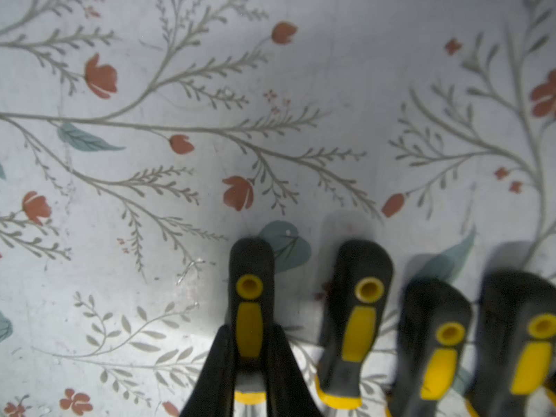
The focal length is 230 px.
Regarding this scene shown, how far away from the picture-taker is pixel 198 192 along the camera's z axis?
0.080 meters

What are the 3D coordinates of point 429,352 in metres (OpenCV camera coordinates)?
(0.050, 0.045, 0.085)

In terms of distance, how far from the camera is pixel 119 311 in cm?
9.2

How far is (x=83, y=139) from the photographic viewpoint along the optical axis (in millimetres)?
73

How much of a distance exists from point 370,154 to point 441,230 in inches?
1.41

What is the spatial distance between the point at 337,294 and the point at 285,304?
2.2 cm

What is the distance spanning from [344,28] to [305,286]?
0.262ft

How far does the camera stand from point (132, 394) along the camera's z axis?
0.343ft

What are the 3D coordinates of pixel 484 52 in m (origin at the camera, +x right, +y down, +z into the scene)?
(0.058, -0.041, 0.073)

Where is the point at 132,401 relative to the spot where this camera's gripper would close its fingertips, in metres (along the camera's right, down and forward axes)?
(-0.060, 0.037, 0.010)

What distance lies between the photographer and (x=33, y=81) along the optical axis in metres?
0.068

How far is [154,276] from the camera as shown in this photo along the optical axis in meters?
0.088

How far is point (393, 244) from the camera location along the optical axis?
0.088 m

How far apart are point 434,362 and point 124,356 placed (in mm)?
122

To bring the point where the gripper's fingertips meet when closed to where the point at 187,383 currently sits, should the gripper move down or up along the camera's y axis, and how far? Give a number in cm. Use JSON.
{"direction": "down", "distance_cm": 2.5}

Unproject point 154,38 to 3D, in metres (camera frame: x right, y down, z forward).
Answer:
(-0.038, -0.049, 0.067)

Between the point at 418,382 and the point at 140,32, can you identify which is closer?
the point at 140,32

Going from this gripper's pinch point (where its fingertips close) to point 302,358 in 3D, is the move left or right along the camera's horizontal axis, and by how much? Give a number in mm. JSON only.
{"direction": "right", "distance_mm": 20}

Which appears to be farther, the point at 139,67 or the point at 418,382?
the point at 418,382

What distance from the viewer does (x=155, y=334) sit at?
0.314ft

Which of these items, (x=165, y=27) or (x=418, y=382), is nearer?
(x=165, y=27)

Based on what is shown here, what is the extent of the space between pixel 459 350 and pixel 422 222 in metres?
0.040

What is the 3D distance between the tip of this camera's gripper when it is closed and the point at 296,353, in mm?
19

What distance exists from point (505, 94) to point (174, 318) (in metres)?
0.133

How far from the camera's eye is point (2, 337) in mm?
94
